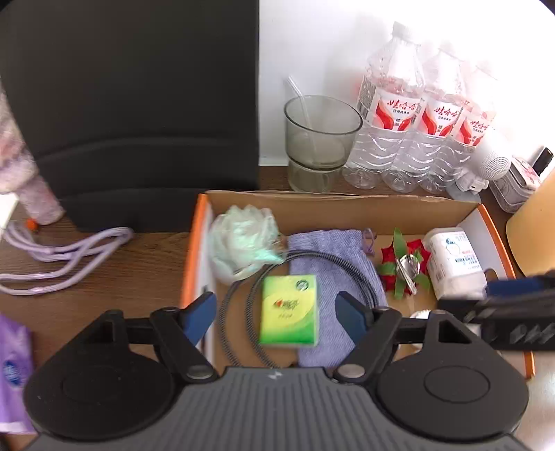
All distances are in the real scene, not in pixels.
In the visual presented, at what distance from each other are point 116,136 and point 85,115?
0.037m

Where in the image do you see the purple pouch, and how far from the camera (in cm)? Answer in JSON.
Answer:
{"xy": [333, 264], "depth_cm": 25.8}

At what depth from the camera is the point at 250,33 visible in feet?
0.393

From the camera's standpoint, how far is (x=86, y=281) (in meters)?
0.241

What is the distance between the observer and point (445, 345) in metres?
0.062

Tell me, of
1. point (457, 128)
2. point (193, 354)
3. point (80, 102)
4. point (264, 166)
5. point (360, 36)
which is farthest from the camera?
point (264, 166)

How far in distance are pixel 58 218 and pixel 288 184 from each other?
0.343 metres

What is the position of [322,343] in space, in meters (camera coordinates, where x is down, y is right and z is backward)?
(0.100, 0.041, -0.217)

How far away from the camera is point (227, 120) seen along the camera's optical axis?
176 millimetres

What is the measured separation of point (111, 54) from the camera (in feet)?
0.394

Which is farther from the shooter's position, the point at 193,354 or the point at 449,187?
the point at 449,187

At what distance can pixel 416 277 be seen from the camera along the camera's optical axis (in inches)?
9.43

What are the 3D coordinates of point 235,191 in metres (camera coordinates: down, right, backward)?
(-0.039, -0.040, -0.241)

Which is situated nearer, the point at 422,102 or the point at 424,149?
the point at 422,102

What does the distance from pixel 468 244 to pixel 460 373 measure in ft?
0.872

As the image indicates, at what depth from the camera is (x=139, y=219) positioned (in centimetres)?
26.7

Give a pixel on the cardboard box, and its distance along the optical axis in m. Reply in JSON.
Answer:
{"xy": [347, 208], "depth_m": 0.252}

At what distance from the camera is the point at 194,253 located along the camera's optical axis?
0.194m

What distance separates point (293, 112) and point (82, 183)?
0.246 metres
